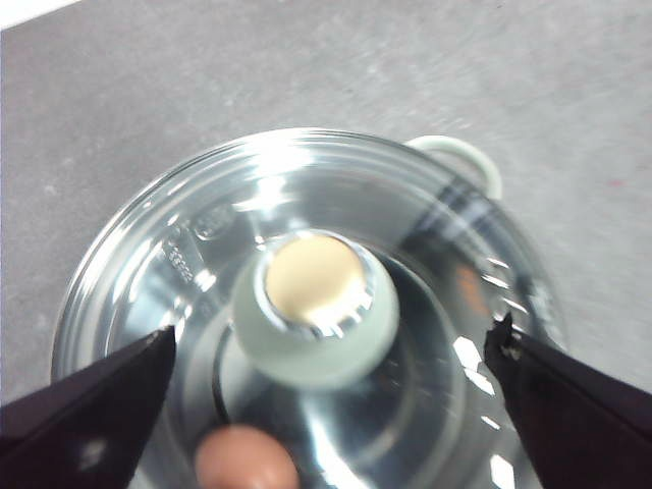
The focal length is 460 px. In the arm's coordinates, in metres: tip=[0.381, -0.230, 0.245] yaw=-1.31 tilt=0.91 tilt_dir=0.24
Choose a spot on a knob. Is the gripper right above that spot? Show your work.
Knob: pixel (314, 317)
Where the gripper would land: (328, 441)
Error right in the picture ≈ -0.006 m
Error up in the picture ≈ 0.023 m
Picture right, in the arm's axes = (cos(yaw), sin(yaw)) = (cos(-1.31), sin(-1.31)) = (0.258, -0.966)
Picture up, in the arm's axes = (-sin(yaw), cos(yaw)) = (0.966, 0.258)
Move = error right * picture right + error up * picture up = -0.006 * (0.258, -0.966) + 0.023 * (0.966, 0.258) = (0.021, 0.012) m
Target = tip + move = (0.381, -0.230) + (0.021, 0.012) = (0.402, -0.218) m
Length of the move = sqrt(0.021^2 + 0.012^2) = 0.024 m
Lined up (within 0.02 m)? 0.024 >= 0.02, so no
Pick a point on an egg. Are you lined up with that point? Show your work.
Egg: pixel (246, 462)
Where the gripper would land: (328, 441)
Error right in the picture ≈ -0.044 m
Error up in the picture ≈ -0.015 m
Picture right, in the arm's axes = (cos(yaw), sin(yaw)) = (cos(-1.31), sin(-1.31)) = (0.258, -0.966)
Picture up, in the arm's axes = (-sin(yaw), cos(yaw)) = (0.966, 0.258)
Move = error right * picture right + error up * picture up = -0.044 * (0.258, -0.966) + (-0.015) * (0.966, 0.258) = (-0.026, 0.039) m
Target = tip + move = (0.381, -0.230) + (-0.026, 0.039) = (0.355, -0.191) m
Length of the move = sqrt((-0.026)^2 + 0.039^2) = 0.047 m
Lined up (within 0.02 m)? 0.047 >= 0.02, so no
